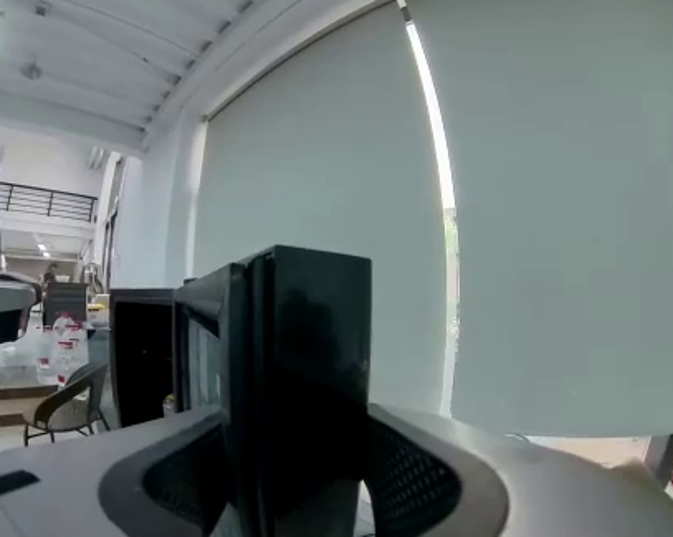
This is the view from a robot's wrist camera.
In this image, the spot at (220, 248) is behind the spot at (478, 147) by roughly 0.80 metres.
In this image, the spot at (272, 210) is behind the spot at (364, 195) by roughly 0.30 metres.
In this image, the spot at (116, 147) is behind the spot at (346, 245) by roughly 1.11 metres.
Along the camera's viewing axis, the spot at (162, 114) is 2.00 metres out.
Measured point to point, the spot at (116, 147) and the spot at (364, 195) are 3.17 metres apart.
